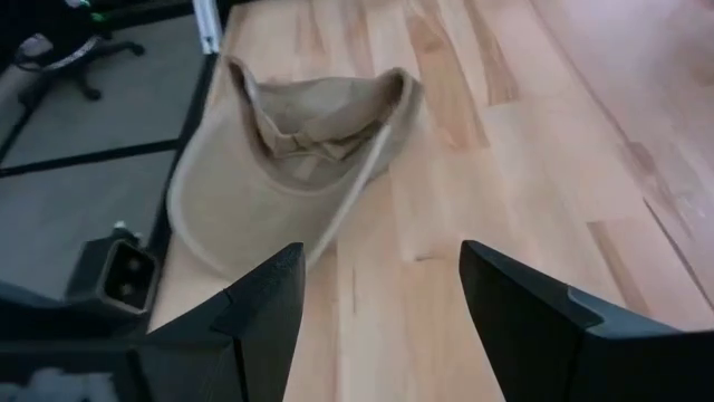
[request] Tell me the distance between pixel (629, 315) and the hat at (289, 168).
Options: 599 mm | 62 mm | 281 mm | 132 mm
[reply] 281 mm
[request] Judging by depth only, is pixel (383, 377) nearer to the viewer than the hat at (289, 168)?
Options: No | Yes
[reply] Yes
[request] I'm wondering how far pixel (74, 91) is from pixel (382, 176).
Options: 2475 mm | 5063 mm
[reply] 2475 mm
[request] Guess how far pixel (382, 176) is from the lens.
Options: 305 mm | 78 mm | 154 mm | 604 mm
[reply] 305 mm
[request] distance camera pixel (179, 195)
Options: 288 mm | 47 mm | 157 mm | 86 mm
[reply] 288 mm
[request] Find the depth of pixel (629, 315).
Options: 63 mm | 276 mm | 575 mm | 132 mm
[reply] 63 mm
